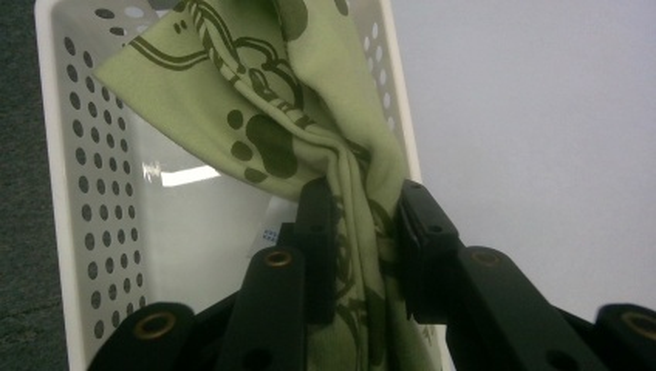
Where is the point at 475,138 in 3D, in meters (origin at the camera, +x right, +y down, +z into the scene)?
(0.119, -0.038, 0.269)

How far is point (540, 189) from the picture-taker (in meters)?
0.277

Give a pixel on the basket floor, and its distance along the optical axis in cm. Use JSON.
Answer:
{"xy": [194, 232], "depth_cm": 23.3}

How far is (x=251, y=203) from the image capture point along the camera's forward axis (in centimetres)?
23.9

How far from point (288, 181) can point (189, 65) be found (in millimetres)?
48

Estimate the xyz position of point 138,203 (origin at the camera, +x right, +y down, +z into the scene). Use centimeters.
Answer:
(-12.6, 1.2, 22.2)

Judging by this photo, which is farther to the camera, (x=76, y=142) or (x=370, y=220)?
(x=76, y=142)

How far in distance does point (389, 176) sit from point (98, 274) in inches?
6.41

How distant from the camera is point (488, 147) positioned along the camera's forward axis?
0.888 ft

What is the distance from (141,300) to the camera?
217 mm

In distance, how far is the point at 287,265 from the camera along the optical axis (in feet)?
0.227

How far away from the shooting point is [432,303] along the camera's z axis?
7.9cm

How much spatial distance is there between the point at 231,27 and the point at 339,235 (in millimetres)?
73

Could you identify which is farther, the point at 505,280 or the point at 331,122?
the point at 331,122

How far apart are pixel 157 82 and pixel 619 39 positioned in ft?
1.246

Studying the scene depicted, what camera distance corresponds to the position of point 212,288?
0.234 meters

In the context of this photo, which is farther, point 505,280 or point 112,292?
point 112,292

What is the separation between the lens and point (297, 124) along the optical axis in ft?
0.320
